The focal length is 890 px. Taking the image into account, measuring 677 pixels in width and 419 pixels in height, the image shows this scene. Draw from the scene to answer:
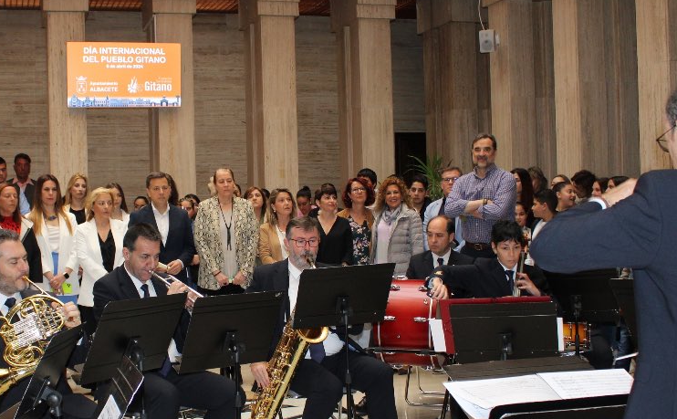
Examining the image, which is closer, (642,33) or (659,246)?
(659,246)

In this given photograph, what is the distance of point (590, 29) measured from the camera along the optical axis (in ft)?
38.1

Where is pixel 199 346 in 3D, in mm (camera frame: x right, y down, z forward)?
(-658, 648, 4142)

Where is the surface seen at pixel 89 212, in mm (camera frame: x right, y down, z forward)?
(-2238, 21, 7853)

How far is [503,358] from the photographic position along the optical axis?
15.3 ft

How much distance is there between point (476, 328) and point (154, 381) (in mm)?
1706

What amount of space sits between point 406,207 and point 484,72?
7.07 metres

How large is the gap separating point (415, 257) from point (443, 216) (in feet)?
1.21

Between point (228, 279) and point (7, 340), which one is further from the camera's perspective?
point (228, 279)

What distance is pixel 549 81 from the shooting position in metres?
13.1

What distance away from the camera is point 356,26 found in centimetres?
1345

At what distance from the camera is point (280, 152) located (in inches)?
505

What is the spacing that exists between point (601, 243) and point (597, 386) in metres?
0.70

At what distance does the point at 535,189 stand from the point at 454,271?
4182 mm

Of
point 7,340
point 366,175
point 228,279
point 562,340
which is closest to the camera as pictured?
point 7,340

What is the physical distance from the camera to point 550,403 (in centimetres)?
254

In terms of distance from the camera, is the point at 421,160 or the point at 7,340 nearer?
the point at 7,340

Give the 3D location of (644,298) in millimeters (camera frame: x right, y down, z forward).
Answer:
(785, 230, 2353)

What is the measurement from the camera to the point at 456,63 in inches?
567

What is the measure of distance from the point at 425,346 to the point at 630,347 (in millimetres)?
1380

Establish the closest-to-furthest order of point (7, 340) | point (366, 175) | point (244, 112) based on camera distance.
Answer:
point (7, 340) < point (366, 175) < point (244, 112)

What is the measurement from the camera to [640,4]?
1052 cm

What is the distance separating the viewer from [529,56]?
12.9 meters
